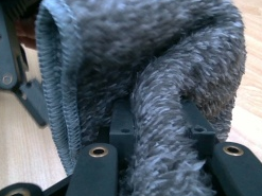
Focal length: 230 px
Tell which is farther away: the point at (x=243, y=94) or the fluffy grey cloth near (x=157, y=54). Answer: The point at (x=243, y=94)
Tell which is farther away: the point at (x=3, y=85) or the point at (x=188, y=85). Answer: The point at (x=3, y=85)
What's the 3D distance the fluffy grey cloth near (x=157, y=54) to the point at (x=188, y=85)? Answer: 17 mm
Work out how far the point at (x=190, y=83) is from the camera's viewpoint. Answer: 92 mm
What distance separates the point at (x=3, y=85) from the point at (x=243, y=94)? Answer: 226 mm
